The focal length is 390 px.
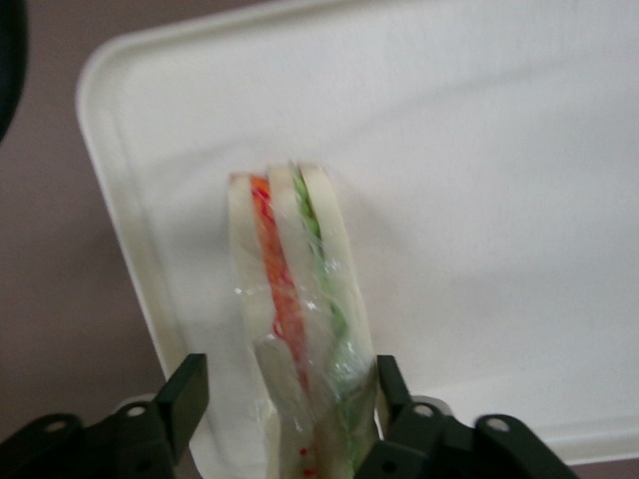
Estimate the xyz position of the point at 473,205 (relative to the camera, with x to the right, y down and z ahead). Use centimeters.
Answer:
(7.7, -2.0, 19.8)

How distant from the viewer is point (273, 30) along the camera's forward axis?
0.586ft

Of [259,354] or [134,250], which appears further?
[134,250]

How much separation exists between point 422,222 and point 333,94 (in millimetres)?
78

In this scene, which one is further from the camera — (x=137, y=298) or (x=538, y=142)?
(x=137, y=298)

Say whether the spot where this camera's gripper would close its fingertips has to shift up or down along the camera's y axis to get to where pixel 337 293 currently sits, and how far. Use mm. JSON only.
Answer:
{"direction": "up", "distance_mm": 33}

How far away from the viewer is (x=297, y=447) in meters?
0.141

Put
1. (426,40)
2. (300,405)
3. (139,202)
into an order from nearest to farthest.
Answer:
(300,405), (426,40), (139,202)

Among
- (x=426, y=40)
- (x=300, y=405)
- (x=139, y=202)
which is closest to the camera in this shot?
(x=300, y=405)

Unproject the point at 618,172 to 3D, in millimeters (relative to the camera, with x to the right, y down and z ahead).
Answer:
(147, -36, 191)

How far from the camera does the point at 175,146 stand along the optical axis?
0.193 metres

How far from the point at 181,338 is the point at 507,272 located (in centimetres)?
18.5

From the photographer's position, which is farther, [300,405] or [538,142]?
[538,142]

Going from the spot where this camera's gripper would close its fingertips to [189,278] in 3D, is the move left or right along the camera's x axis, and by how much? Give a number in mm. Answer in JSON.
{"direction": "left", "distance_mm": 61}

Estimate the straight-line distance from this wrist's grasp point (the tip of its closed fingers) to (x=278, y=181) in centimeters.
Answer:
8.1

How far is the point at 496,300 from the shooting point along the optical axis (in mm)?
211

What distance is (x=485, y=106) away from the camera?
18.5cm

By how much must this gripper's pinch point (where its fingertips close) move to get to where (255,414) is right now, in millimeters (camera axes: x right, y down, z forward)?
(-29, 51, 71)

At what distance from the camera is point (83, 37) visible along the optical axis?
0.183m

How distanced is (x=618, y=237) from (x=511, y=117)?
0.283ft

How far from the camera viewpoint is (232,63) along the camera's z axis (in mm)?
183

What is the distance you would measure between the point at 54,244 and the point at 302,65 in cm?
16.5

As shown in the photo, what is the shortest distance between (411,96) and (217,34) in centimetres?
9.6

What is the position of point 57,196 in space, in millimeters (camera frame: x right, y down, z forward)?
(-141, -26, 204)

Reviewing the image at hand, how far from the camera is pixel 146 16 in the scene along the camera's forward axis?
0.590 feet

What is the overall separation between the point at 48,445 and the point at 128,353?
0.142m

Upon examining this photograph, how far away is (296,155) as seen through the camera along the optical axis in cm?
19.3
